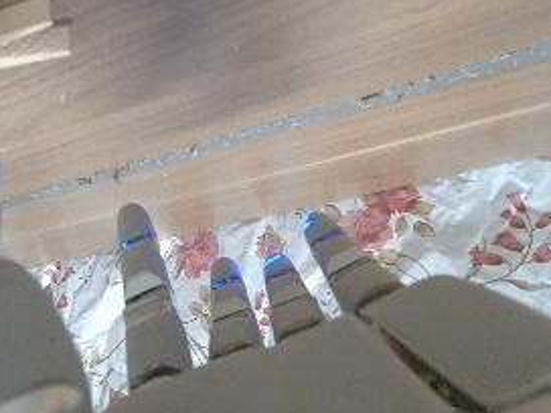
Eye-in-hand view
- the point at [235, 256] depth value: 55.2 centimeters
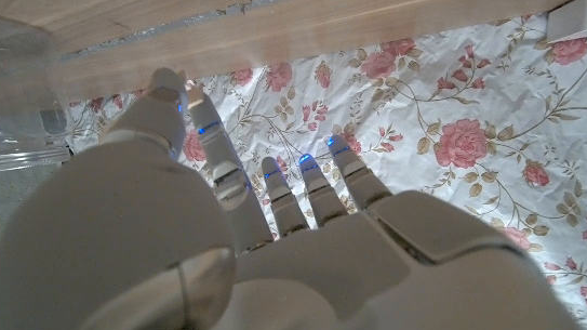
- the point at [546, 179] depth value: 41.4 centimeters
